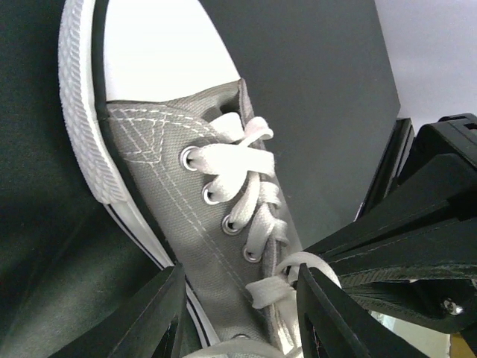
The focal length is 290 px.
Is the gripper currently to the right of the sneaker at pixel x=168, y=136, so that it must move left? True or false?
true
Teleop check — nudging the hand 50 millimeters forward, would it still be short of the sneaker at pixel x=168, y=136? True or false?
false
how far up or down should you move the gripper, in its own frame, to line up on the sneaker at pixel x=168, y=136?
up: 41 millimeters
